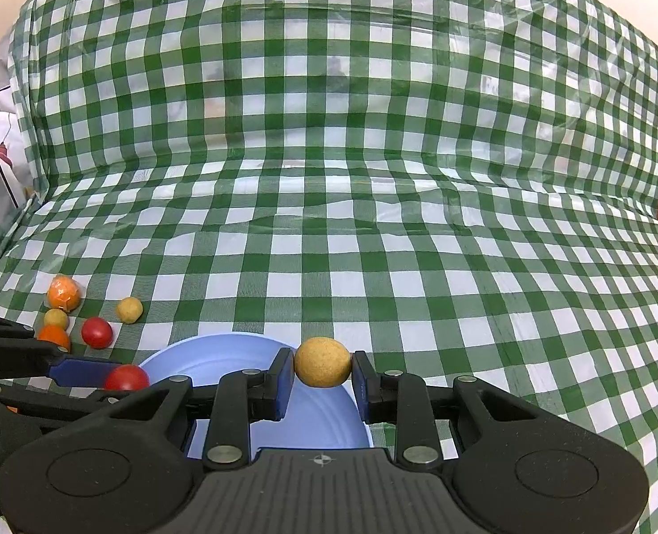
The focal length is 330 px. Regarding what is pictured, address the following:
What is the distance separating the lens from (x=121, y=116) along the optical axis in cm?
42.1

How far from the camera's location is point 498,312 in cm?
31.0

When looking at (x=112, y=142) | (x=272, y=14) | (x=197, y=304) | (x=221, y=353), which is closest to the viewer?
(x=221, y=353)

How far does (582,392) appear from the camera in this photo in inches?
9.46

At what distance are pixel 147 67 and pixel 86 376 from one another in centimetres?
45.2

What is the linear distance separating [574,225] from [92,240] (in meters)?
0.720

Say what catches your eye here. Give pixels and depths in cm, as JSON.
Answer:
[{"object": "yellow ball", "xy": [322, 362], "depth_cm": 13.2}]

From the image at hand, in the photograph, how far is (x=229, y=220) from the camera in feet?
1.287

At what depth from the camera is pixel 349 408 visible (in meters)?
0.220

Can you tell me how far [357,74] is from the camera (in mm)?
430

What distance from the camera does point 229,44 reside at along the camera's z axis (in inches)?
15.12

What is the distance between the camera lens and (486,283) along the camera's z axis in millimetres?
336

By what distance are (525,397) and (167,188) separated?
505mm

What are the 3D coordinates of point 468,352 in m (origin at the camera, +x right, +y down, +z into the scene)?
(0.129, 0.078, 0.281)

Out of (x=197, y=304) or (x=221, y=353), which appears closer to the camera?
(x=221, y=353)

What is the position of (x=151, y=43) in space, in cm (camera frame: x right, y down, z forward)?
(-26.0, -33.7, 36.0)

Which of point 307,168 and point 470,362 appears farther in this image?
point 307,168

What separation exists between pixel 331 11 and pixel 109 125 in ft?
1.276
